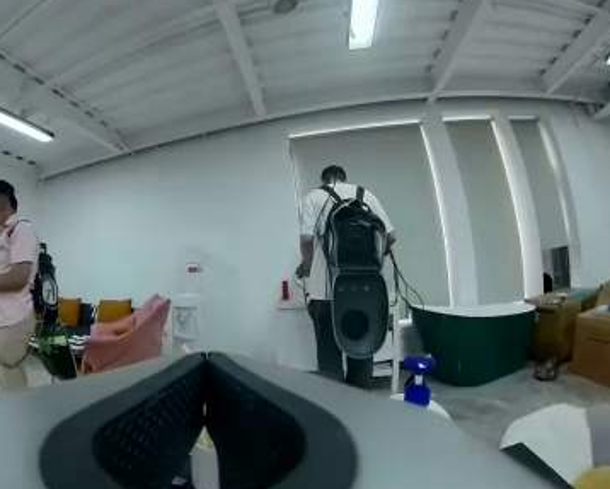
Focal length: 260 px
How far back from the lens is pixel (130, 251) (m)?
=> It's 2.509 meters away.
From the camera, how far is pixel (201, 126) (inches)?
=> 97.5 inches, roughly.
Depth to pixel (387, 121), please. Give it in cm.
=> 274.4 centimeters, roughly.
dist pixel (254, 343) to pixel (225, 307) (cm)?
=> My estimate is 45.5 centimeters.
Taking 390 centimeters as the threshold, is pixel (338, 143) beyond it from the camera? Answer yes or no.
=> no
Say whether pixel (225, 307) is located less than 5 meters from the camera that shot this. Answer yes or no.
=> yes
